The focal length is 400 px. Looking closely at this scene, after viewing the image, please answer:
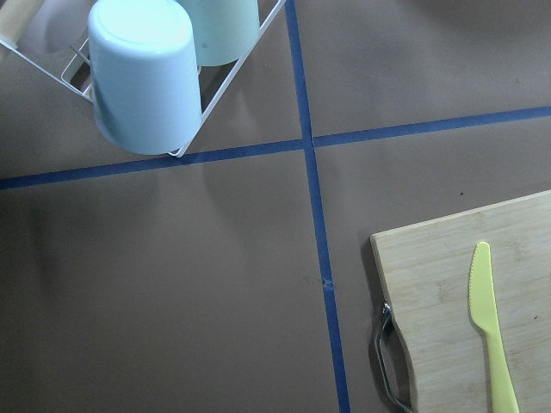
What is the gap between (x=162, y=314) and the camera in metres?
0.371

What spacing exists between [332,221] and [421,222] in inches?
3.17

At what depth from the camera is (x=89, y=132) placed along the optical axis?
37.9 centimetres

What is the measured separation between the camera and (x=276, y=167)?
37.9 cm

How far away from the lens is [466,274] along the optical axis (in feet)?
1.176

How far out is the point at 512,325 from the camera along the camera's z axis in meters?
0.357

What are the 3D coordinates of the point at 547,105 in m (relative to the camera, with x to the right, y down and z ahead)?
(0.261, -0.098, 0.380)

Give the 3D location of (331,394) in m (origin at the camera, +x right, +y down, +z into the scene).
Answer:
(0.051, 0.173, 0.370)

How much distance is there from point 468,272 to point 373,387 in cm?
13.8

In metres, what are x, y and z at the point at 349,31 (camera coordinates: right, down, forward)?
(0.071, -0.170, 0.384)

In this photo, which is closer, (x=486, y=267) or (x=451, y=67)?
(x=486, y=267)

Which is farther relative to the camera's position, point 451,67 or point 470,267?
point 451,67

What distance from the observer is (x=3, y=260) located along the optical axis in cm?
37.1

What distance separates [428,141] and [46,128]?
1.192 ft

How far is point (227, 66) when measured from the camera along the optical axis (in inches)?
15.01

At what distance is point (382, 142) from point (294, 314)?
18.3cm

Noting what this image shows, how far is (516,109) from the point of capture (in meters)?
0.380

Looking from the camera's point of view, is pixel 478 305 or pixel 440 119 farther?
pixel 440 119

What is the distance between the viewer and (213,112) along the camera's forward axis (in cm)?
38.2

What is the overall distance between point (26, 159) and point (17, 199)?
0.125ft

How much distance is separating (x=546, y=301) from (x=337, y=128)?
0.246 metres
